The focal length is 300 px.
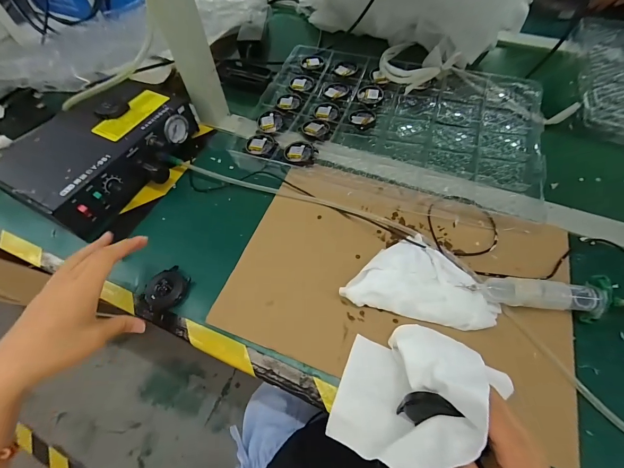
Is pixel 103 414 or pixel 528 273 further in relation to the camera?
pixel 103 414

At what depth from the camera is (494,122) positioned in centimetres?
48.9

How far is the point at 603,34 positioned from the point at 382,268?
2.188 feet

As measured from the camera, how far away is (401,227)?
1.261ft

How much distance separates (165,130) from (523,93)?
570mm

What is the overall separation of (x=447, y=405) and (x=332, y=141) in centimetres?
37.2

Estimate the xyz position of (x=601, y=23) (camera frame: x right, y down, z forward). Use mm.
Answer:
(558, -407, 581)

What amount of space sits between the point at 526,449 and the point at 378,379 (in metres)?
0.119

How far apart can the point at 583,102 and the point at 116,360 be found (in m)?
1.363

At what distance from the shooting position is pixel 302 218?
40.5 centimetres

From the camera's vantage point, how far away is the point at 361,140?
47.7cm

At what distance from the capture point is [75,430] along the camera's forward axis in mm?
921

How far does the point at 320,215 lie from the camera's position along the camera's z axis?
1.326ft

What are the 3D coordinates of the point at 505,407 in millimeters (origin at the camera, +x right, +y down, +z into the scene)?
(153, 137, 237)

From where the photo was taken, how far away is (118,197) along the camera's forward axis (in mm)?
413

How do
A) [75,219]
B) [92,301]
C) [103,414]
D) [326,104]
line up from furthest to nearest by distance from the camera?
1. [103,414]
2. [326,104]
3. [75,219]
4. [92,301]

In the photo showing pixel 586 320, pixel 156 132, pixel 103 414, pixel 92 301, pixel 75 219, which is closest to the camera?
pixel 92 301

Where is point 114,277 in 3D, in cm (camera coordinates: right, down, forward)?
(-24.4, 5.4, 37.2)

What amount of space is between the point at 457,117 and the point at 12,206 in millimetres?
685

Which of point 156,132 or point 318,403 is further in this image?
point 156,132

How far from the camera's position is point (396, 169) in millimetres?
438

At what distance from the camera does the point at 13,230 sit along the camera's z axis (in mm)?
419
